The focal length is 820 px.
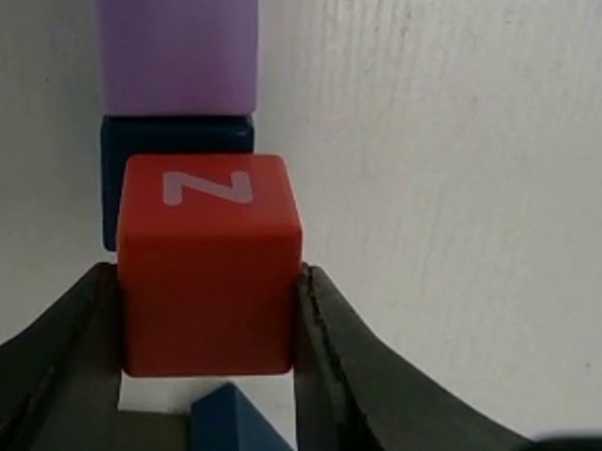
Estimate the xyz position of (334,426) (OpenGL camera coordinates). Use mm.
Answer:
(3, -21, -86)

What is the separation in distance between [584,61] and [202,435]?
0.133 meters

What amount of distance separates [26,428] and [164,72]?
85mm

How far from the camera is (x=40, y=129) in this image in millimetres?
184

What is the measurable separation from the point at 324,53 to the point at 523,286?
86mm

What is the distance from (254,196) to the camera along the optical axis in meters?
0.142

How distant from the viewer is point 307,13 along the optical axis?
178 mm

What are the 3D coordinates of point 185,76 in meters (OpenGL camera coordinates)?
(-0.022, 0.028, -0.151)

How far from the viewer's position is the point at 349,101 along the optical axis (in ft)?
0.624

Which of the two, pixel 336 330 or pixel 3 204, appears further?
pixel 3 204

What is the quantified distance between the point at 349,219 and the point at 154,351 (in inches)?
3.13

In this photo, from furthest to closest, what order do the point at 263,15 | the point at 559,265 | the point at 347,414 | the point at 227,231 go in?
the point at 559,265 > the point at 263,15 > the point at 227,231 > the point at 347,414

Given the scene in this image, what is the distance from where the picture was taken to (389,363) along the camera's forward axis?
3.92 inches

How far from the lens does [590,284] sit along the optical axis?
0.741 feet

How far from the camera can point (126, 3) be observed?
0.143 m

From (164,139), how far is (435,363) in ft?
0.374

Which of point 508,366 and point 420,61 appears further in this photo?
point 508,366

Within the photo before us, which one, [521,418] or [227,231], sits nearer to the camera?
[227,231]

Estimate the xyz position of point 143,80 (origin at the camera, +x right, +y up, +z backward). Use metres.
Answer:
(-0.029, 0.027, -0.150)

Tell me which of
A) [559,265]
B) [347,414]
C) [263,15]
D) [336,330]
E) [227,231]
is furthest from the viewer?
[559,265]

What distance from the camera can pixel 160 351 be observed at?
0.458 ft

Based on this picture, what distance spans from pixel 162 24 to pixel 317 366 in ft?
0.241

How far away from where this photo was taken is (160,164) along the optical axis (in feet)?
0.491
